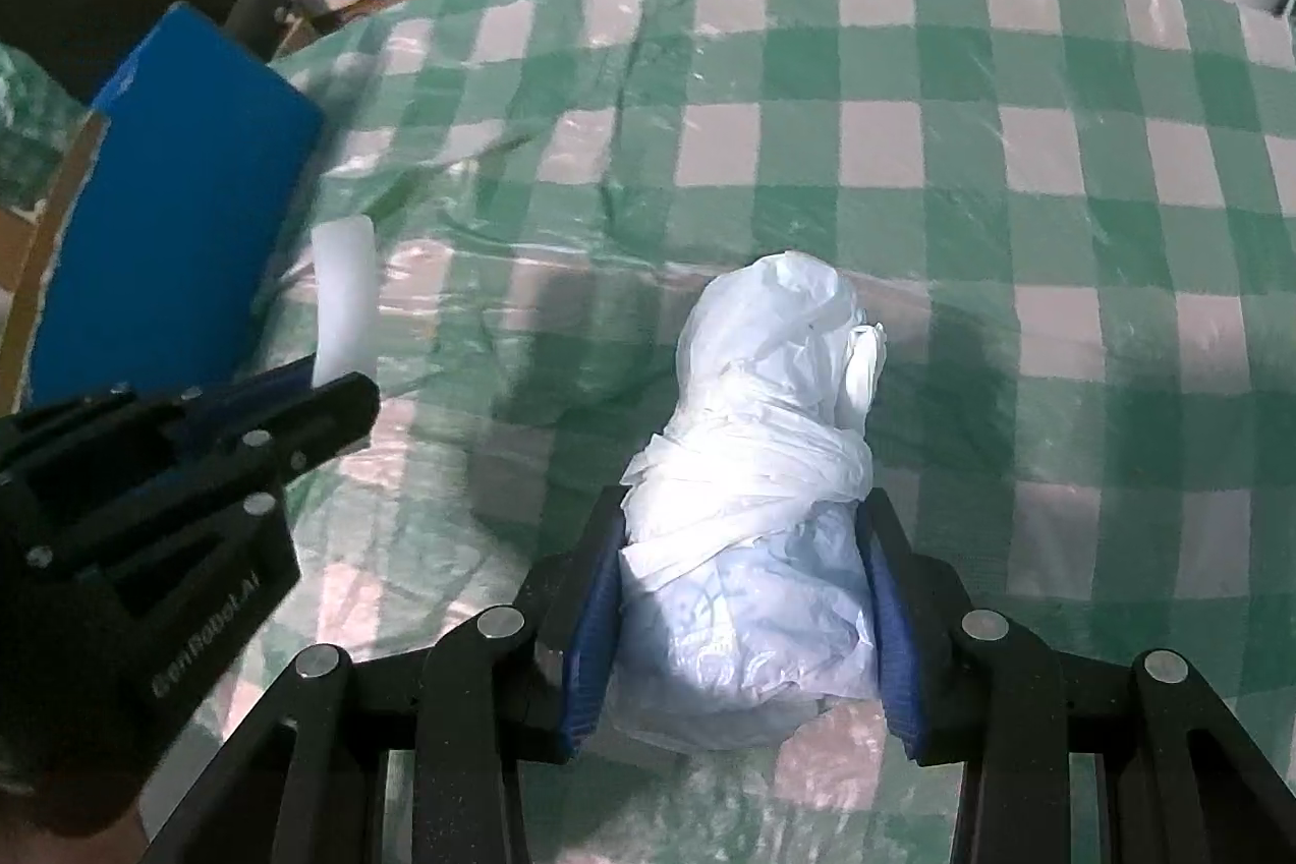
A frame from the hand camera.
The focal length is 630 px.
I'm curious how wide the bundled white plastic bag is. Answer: Edge to edge, the bundled white plastic bag spans 38mm.
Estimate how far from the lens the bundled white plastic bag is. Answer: The image puts the bundled white plastic bag at a depth of 87mm.
